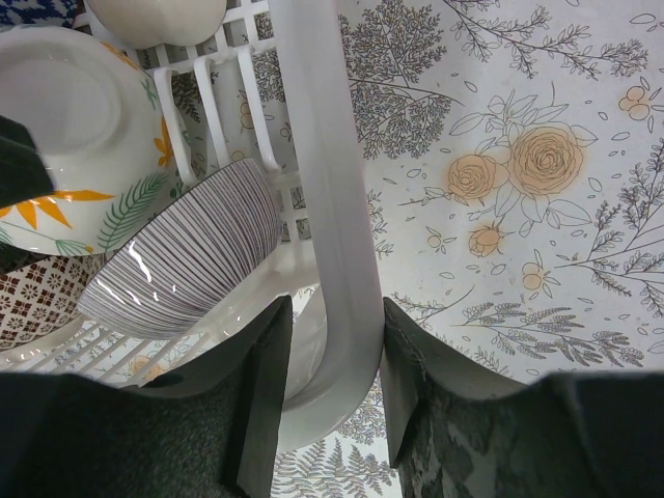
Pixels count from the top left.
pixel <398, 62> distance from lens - 0.236 m
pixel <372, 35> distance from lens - 0.235 m
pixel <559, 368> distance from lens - 0.259 m
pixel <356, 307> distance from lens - 0.117 m
